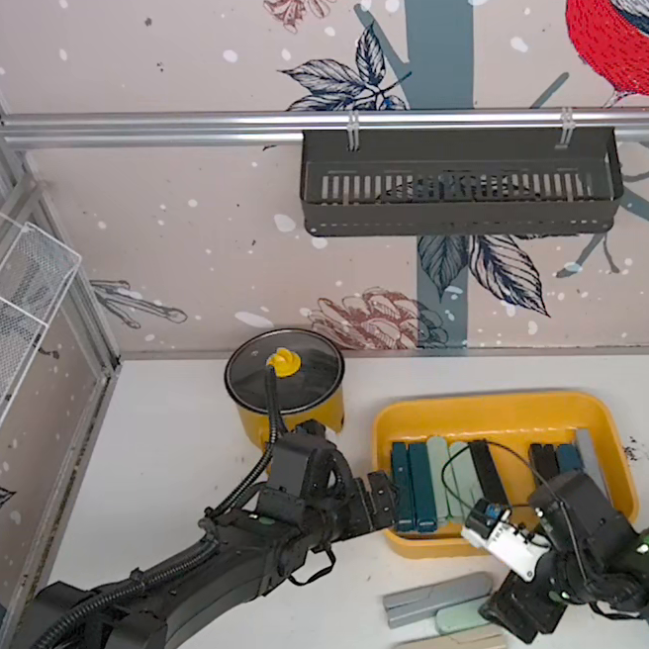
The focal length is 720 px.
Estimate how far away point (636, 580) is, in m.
0.61
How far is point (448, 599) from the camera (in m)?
0.92
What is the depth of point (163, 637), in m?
0.47
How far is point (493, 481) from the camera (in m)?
1.03
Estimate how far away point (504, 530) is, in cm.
75.5
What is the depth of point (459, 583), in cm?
96.2
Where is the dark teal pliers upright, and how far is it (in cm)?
(404, 453), 106.9 cm
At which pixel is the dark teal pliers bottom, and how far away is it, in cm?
(420, 458), 106.4 cm
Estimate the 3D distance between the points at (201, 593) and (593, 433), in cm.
68.8
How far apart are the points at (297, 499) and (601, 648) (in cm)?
44.9
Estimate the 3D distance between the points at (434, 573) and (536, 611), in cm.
23.5
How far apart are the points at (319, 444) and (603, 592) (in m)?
0.32
